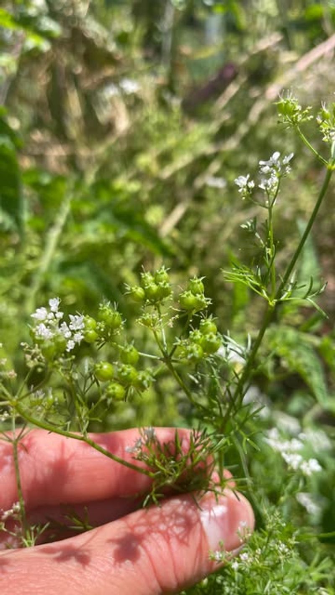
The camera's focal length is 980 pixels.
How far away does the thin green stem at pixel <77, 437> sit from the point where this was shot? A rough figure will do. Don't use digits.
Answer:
Twenty-five centimetres.
